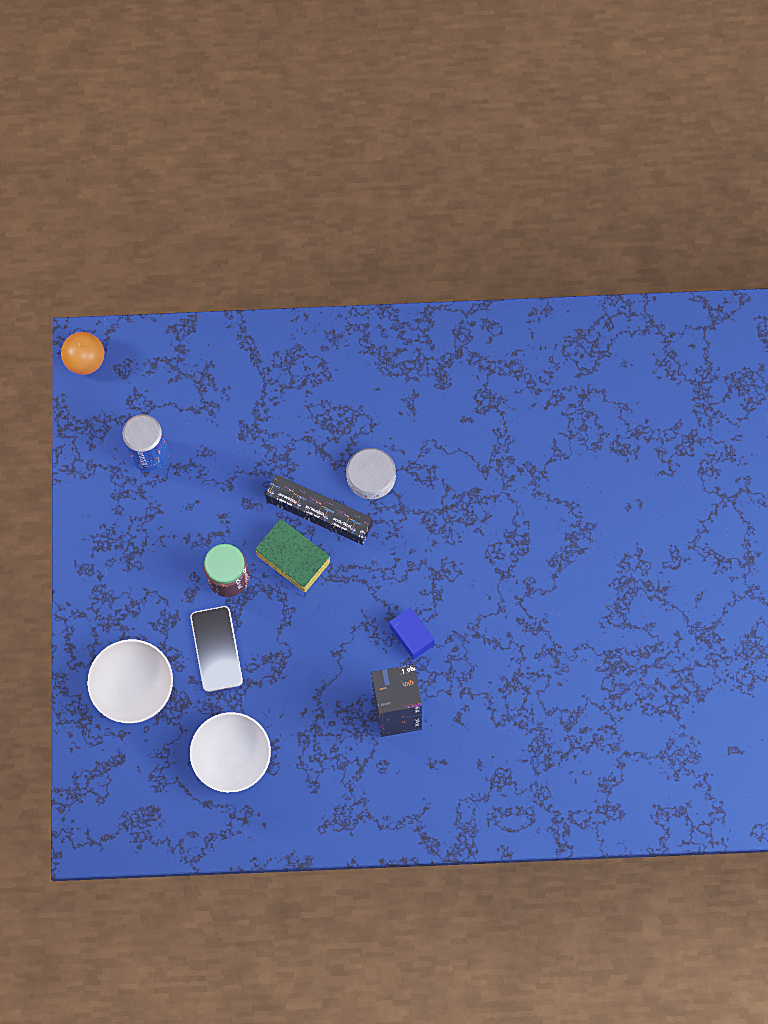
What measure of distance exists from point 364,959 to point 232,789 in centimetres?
85.5

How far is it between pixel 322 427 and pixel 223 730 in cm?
56.3

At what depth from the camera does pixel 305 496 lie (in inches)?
155.22

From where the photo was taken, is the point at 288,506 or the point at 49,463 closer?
the point at 288,506

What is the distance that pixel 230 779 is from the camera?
12.605 feet

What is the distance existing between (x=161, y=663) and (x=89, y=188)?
1504 millimetres

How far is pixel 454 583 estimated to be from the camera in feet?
12.931

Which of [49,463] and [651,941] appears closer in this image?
[651,941]

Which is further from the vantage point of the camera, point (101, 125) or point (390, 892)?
point (101, 125)

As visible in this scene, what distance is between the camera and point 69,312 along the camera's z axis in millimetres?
4926

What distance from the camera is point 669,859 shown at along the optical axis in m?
4.572

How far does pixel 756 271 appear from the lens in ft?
16.178

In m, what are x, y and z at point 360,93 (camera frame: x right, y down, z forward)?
(-0.052, -0.919, 5.065)

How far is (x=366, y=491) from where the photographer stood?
12.974 feet

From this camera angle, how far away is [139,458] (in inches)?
154.83

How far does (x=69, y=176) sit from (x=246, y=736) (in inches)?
65.51

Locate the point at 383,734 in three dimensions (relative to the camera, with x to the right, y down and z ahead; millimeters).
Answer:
(-1, 371, 3848)
